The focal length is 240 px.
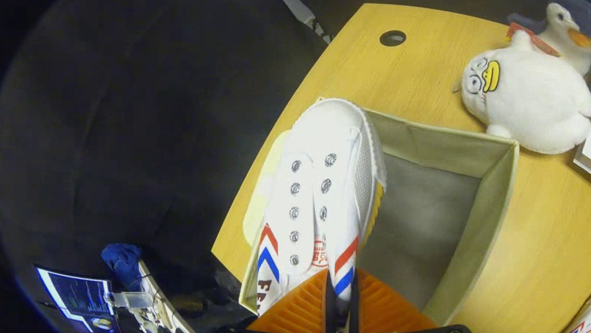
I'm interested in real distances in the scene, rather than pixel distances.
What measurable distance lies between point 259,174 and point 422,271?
37.8 centimetres

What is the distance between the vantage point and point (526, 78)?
16.5cm

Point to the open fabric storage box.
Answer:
[483,210]

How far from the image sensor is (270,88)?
0.90 m

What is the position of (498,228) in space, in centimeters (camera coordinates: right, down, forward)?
(14.1, 5.1, 12.2)

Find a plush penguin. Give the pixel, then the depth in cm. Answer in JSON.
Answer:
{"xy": [539, 88], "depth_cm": 15.6}

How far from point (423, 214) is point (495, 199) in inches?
6.22

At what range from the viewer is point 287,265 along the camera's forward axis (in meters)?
0.14

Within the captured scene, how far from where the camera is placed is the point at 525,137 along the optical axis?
196 mm

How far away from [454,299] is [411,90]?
1.239 feet

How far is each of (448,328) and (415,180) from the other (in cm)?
29.9

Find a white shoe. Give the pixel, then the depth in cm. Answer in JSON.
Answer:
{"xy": [321, 188], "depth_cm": 13.7}

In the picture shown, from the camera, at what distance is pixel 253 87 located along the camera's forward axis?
0.86 meters

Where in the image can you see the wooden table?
(550, 248)

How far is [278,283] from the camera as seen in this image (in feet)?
0.47

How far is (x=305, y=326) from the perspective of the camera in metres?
0.08

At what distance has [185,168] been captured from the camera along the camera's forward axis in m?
0.84

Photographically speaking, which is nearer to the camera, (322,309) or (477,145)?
(322,309)

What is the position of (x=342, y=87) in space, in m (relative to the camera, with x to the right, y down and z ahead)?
(0.090, -0.183, 0.461)

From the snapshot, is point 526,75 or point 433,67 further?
point 433,67

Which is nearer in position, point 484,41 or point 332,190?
point 332,190
